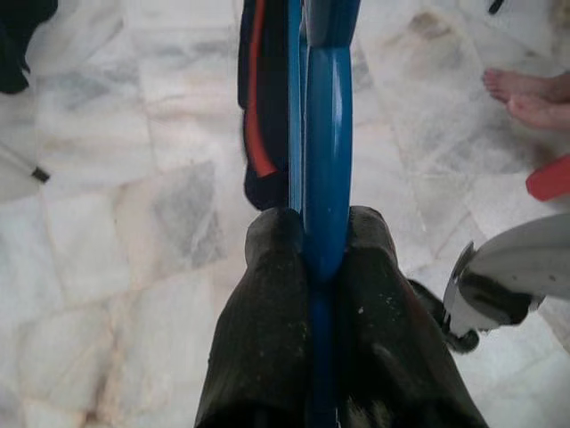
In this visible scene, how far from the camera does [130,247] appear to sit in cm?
77.9

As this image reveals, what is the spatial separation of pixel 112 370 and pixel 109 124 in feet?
1.85

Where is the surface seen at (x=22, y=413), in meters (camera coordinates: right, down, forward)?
(-0.525, 0.391, 0.694)

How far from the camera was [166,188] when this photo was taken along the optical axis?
0.82 m

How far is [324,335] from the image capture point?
7.0 centimetres

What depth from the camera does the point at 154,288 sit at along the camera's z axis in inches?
29.69

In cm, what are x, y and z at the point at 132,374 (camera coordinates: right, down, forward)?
(-31.3, 31.8, 70.7)

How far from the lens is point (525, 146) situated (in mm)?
864

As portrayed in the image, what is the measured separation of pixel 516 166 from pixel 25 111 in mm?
1217

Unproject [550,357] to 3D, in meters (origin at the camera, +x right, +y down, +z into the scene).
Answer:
(0.548, 0.295, 0.736)

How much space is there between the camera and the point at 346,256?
7.1 centimetres

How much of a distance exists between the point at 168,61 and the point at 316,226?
978mm

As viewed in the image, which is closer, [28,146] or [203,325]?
[203,325]

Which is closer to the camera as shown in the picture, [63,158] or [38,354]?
[38,354]

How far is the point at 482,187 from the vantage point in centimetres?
82.2

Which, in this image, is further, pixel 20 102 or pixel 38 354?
pixel 20 102

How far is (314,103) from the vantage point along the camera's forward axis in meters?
0.07

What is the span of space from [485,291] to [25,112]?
106.4cm

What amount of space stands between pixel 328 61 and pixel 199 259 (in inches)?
29.29

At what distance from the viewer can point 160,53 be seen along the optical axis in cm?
91.2

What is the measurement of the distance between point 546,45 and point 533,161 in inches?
15.90
